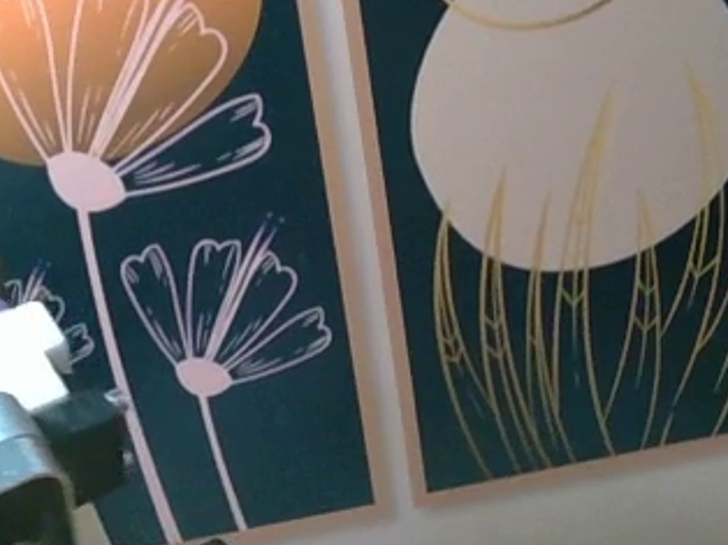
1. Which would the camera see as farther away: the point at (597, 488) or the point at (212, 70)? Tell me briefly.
Farther: the point at (597, 488)
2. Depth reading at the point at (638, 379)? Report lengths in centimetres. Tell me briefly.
Its depth is about 75.9 cm.
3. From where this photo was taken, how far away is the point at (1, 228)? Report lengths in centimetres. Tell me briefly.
About 63.0 cm from the camera.
